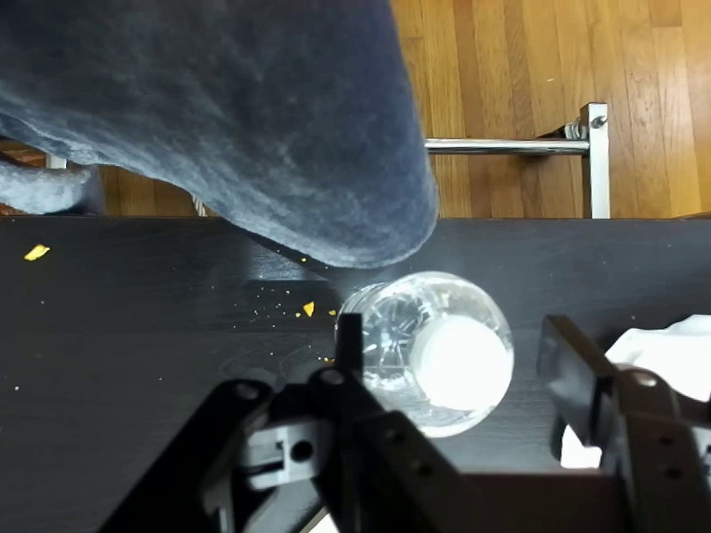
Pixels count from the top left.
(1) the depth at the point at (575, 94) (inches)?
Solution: 35.1 inches.
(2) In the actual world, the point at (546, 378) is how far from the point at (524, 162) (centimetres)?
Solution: 80.6 centimetres.
